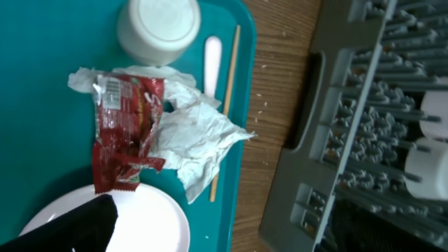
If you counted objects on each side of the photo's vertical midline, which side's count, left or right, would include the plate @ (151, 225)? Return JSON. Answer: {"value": "left"}
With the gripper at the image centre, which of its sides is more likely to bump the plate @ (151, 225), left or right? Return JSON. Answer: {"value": "left"}
